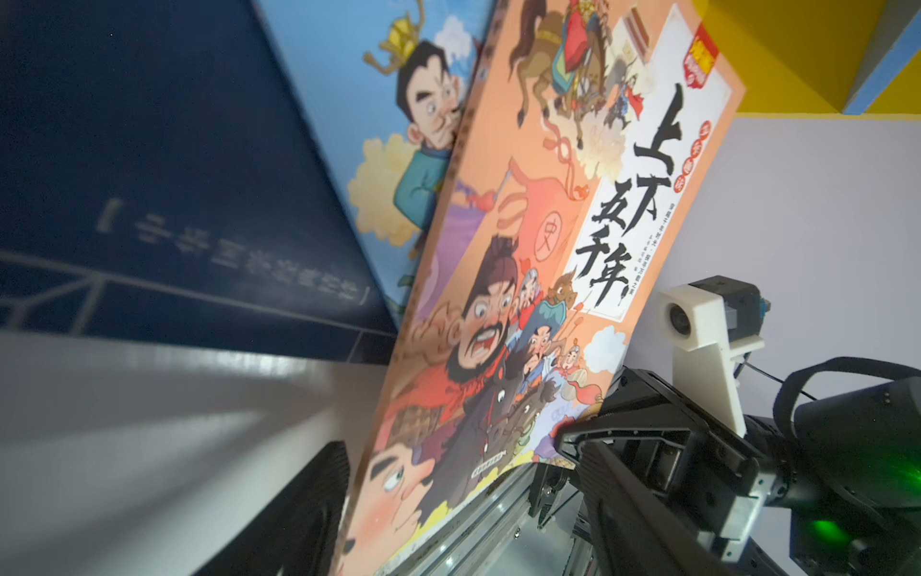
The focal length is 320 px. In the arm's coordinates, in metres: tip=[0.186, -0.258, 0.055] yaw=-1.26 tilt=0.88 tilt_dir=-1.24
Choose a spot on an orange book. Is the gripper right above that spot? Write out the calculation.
Orange book: at (606, 94)
Going straight down, the gripper lands at: (416, 422)
Error right in the image: about 0.078 m
Error up in the image: about 0.092 m
Image right, in the arm's axes = (cos(yaw), sin(yaw)) = (cos(-1.26), sin(-1.26)) = (0.306, -0.952)
Image up, in the arm's axes = (-sin(yaw), cos(yaw)) = (0.952, 0.306)
Move = error right * image right + error up * image up = 0.078 * (0.306, -0.952) + 0.092 * (0.952, 0.306) = (0.111, -0.046) m
Goal = tip + move = (0.186, -0.258) + (0.111, -0.046) = (0.297, -0.304) m
Length of the move = sqrt(0.111^2 + (-0.046)^2) = 0.120 m
Lined up (within 0.02 m)? 0.120 >= 0.02, so no
